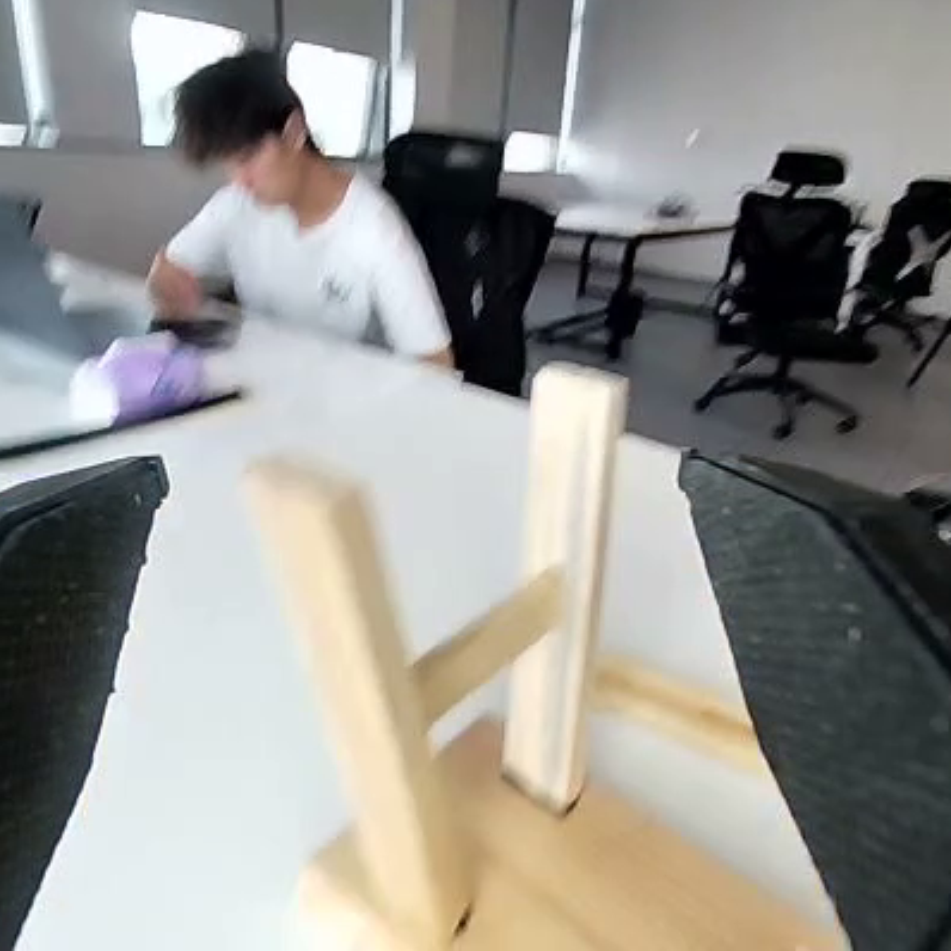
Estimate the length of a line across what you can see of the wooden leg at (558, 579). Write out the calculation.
Real size ≈ 20.9 cm
Edges: (535, 796), (582, 369)
Apparent size = √((582 − 535)² + (796 − 369)²) = 430 px
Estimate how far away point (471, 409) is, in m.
0.933
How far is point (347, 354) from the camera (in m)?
1.134
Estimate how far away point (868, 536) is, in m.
0.064
